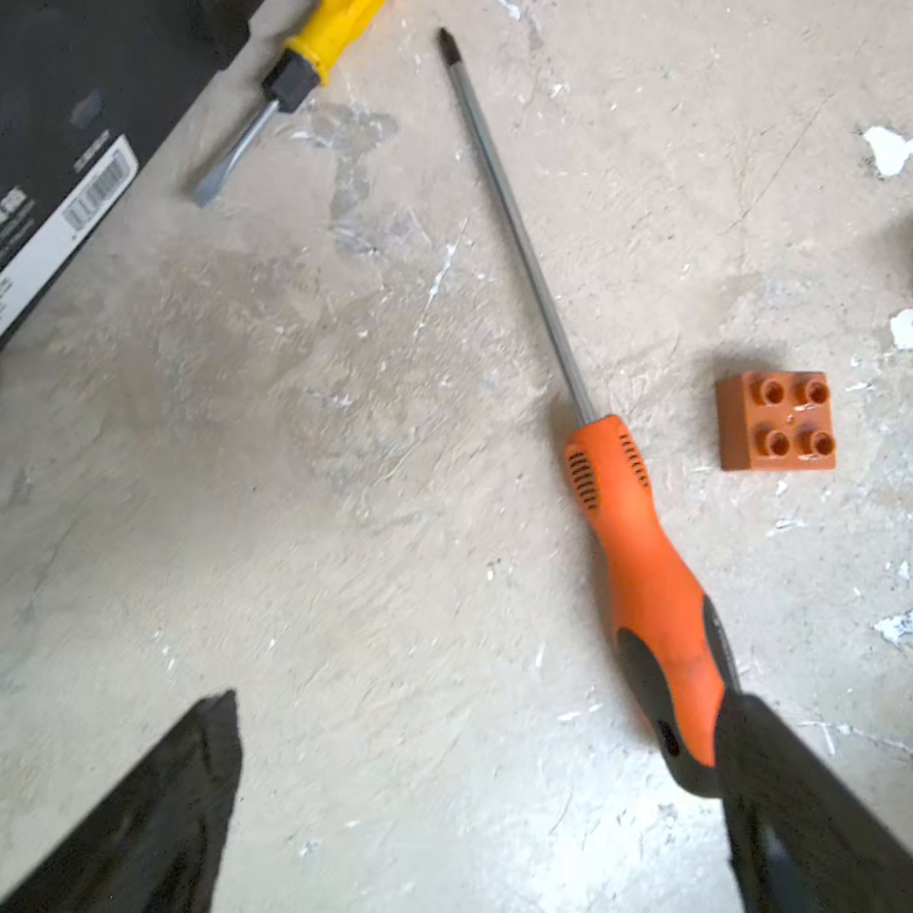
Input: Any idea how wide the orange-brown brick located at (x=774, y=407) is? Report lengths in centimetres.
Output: 3.7 centimetres.
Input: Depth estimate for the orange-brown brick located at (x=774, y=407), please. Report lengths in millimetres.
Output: 218 millimetres.
